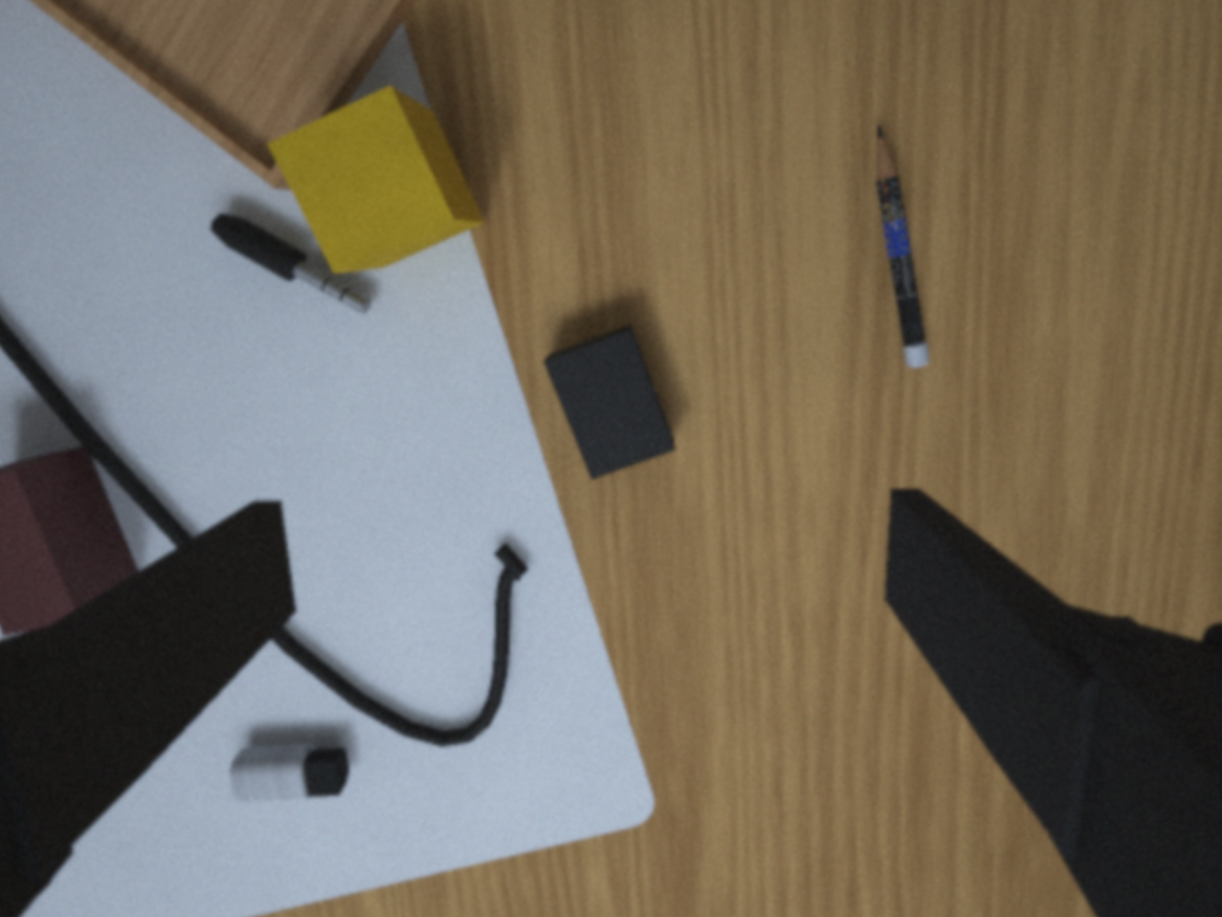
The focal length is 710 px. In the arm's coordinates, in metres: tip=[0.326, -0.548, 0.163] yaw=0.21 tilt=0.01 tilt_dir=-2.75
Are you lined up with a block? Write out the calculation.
Block: pixel (609, 401)
Going straight down, the gripper lands at: (622, 383)
Gap right in the image ~ -0.005 m
Gap up in the image ~ -0.006 m
Image right, in the arm's axes = (cos(yaw), sin(yaw)) = (cos(0.21), sin(0.21)) = (0.978, 0.208)
Image up, in the arm's axes = (-sin(yaw), cos(yaw)) = (-0.208, 0.978)
Move = gap right * image right + gap up * image up = -0.005 * (0.978, 0.208) + (-0.006) * (-0.208, 0.978) = (-0.004, -0.007) m
Target = tip + move = (0.326, -0.548) + (-0.004, -0.007) = (0.322, -0.555) m
Length of the move = sqrt((-0.004)**2 + (-0.007)**2) = 0.008 m
Lined up (within 0.02 m)? 0.008 < 0.02, so yes
